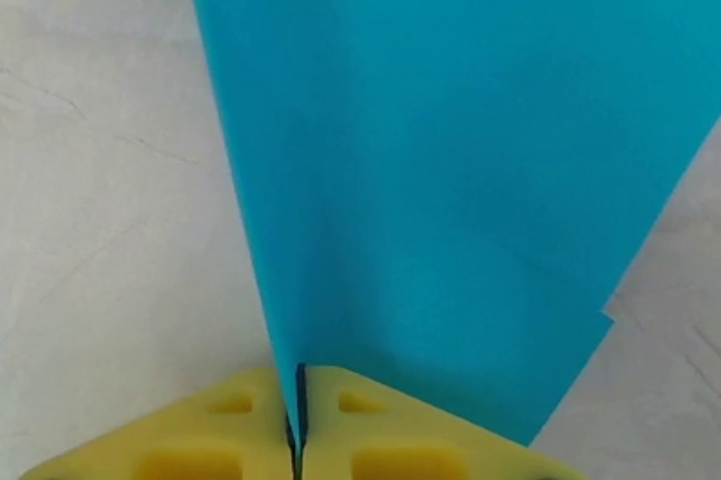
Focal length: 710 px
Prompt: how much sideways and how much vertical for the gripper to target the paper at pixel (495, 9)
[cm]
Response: 3.1 cm to the right, 4.1 cm up

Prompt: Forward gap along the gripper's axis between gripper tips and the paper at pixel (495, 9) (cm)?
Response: 4.1 cm

